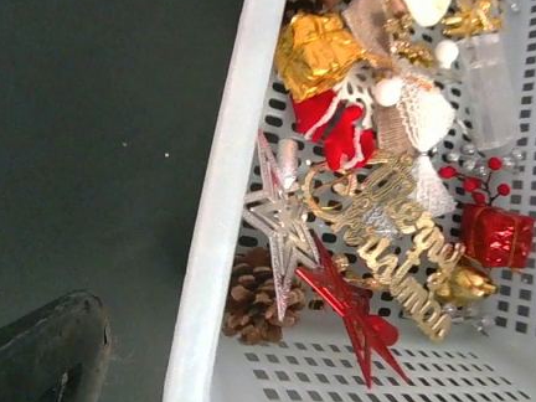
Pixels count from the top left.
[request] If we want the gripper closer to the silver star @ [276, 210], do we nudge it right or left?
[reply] left
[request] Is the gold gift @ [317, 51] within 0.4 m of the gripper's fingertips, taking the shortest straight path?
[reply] yep
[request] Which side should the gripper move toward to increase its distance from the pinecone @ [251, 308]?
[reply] right
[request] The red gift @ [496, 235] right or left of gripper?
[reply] right
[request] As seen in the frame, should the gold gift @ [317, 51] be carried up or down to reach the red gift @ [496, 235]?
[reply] down
